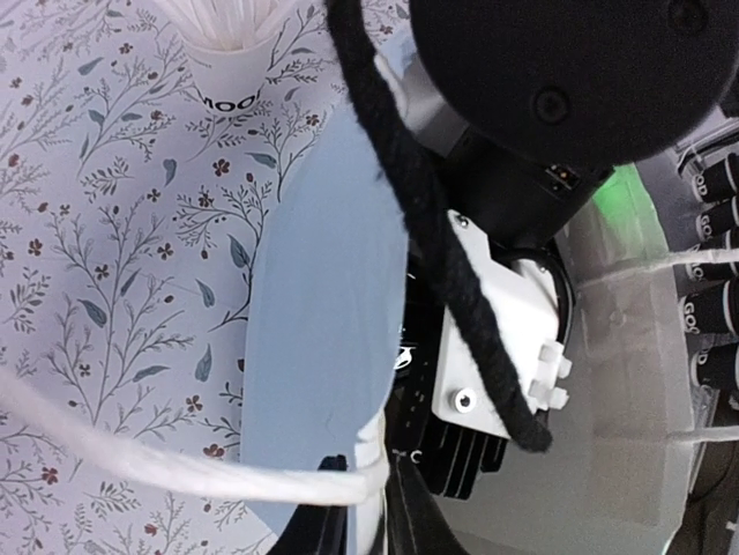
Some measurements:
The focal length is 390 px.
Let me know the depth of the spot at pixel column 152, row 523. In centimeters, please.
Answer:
26.0
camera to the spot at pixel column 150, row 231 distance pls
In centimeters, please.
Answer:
31.2
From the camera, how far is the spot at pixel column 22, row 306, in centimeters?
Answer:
26.1
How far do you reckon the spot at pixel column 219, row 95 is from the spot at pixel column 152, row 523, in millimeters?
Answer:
382
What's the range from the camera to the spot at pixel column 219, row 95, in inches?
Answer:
12.2
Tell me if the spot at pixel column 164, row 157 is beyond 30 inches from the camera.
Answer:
No
